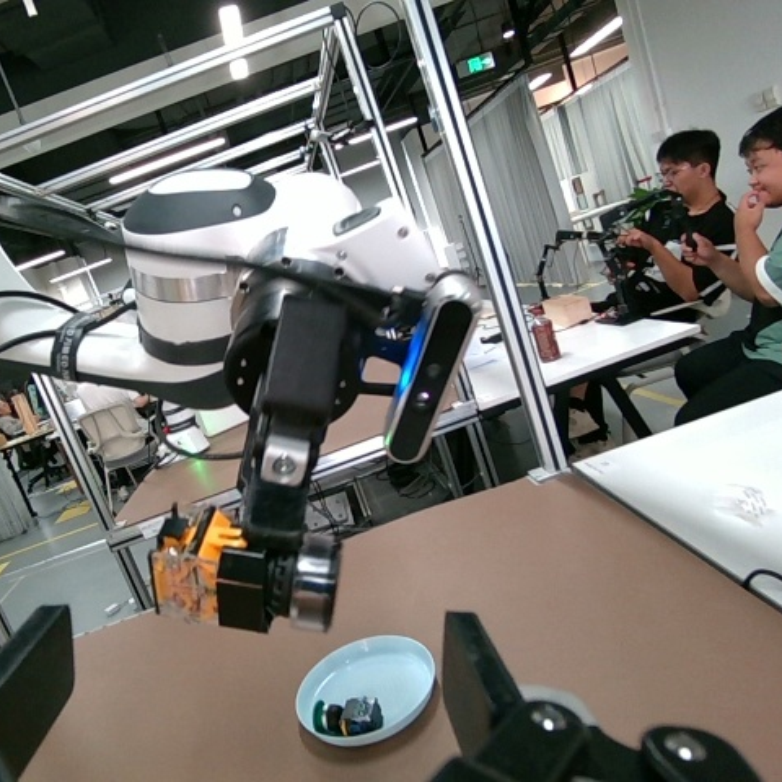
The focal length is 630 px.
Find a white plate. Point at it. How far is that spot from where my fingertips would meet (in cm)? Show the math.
Where the fingertips would meet: at (264, 623), depth ≈ 16.4 cm
White plate: at (390, 668), depth ≈ 82.1 cm
Forward = object depth - fingertip depth = 82.1 - 16.4 = 65.7 cm
Right of the fingertips ≈ 12.1 cm
Down from the fingertips ≈ 30.0 cm
Straight-line distance = √(forward² + right² + down²) = √(65.7² + 12.1² + 30.0²) = 73.2 cm
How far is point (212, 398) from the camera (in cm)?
50.7
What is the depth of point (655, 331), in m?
2.039
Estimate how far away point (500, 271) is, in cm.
117.6
